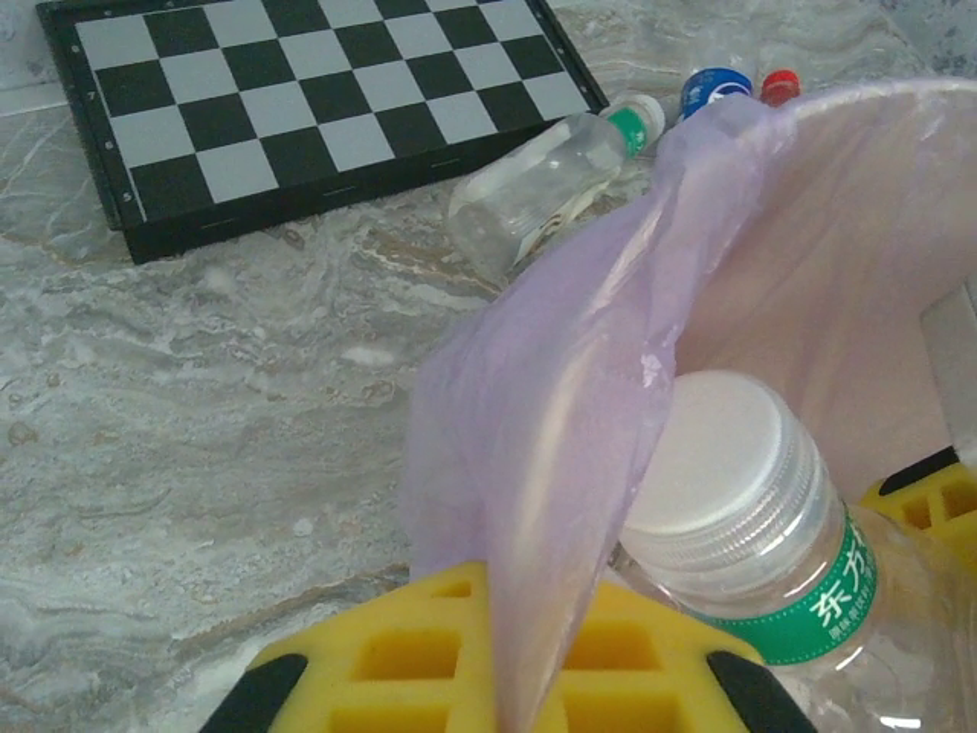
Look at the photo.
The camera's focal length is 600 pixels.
Question: Would a person carrying the red-capped bottle at (780, 83) over to the green-capped bottle at (542, 193) have to move it toward the right or the left side of the photo?
1: left
2: right
Answer: 1

Question: To get to the red-capped bottle at (780, 83), does the green-capped bottle at (542, 193) need to travel up or down in the frame?
1: up
2: down
Answer: 1

Question: Would you say the green-capped bottle at (542, 193) is narrower than 3 cm?
1: Yes
2: No
Answer: 2

